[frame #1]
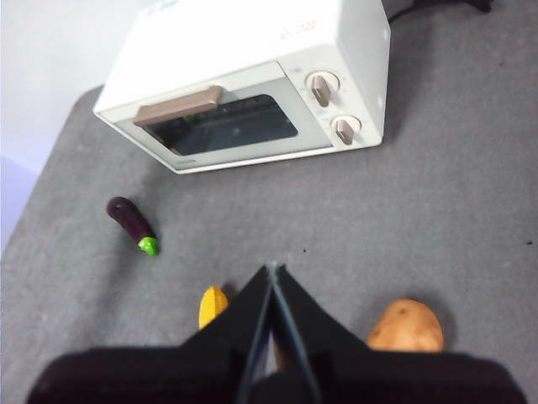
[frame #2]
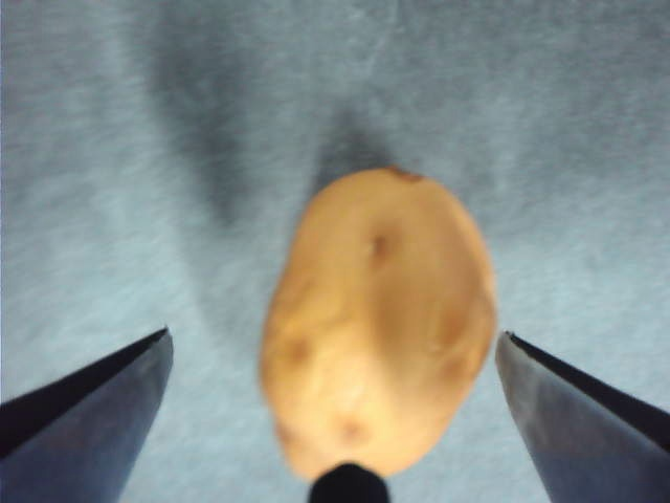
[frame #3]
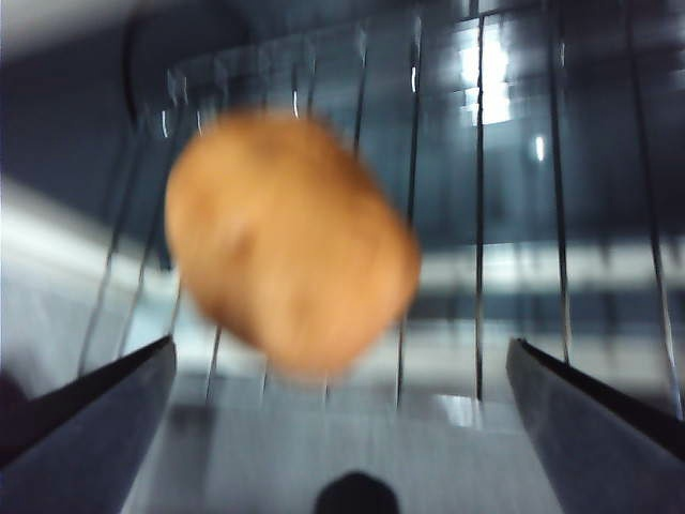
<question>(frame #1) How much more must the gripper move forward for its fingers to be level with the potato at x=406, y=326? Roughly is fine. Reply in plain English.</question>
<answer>About 17 centimetres, forward only.</answer>
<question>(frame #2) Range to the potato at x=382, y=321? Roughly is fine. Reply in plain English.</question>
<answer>12 centimetres from the camera.</answer>
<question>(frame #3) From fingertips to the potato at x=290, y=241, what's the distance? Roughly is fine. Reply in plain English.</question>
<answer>Roughly 4 centimetres.</answer>
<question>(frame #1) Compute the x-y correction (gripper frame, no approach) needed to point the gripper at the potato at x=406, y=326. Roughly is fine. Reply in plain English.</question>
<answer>Move the gripper 12 centimetres right and 16 centimetres down.</answer>
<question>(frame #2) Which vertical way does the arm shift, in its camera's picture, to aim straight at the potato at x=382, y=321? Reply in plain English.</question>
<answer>Move the hand up.</answer>
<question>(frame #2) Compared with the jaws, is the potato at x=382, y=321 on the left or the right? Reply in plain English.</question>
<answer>Right, I think.</answer>
